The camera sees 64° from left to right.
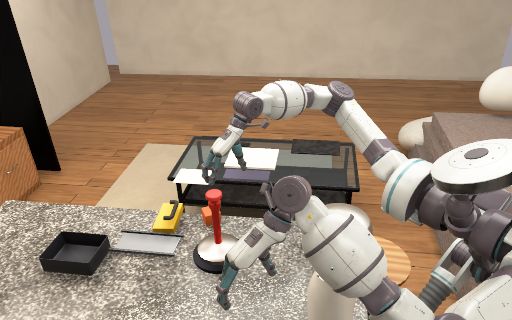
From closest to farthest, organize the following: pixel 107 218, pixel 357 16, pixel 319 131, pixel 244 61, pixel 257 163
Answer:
pixel 107 218
pixel 257 163
pixel 319 131
pixel 357 16
pixel 244 61

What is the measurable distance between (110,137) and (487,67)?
485.2cm

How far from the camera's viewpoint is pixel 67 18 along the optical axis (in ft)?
16.03

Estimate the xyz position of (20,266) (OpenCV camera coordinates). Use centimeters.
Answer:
(-79.8, 36.1, 137.9)

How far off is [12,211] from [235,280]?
3.309 ft

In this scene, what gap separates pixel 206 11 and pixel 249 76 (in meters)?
1.07

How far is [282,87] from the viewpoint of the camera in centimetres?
143.6

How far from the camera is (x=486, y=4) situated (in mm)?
5043

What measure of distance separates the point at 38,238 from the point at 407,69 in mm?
5221

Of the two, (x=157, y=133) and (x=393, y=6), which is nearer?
(x=157, y=133)

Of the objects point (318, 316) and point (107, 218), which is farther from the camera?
point (107, 218)

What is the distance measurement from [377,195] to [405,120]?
5.143 ft

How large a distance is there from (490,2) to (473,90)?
107.8 centimetres

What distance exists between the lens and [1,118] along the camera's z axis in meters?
3.51

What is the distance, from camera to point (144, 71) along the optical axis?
6.19 meters

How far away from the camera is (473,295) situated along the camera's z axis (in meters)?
0.94

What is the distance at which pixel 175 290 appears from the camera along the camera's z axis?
1266 millimetres

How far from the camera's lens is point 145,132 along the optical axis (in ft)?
14.48

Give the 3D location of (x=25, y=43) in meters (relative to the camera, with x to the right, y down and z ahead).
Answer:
(-2.389, -1.208, 4.216)

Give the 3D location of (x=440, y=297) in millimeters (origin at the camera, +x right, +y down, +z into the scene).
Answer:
(726, 541, 1600)

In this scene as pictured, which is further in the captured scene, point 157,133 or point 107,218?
point 157,133

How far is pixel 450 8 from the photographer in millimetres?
5126

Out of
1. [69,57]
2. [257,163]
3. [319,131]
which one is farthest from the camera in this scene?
[69,57]
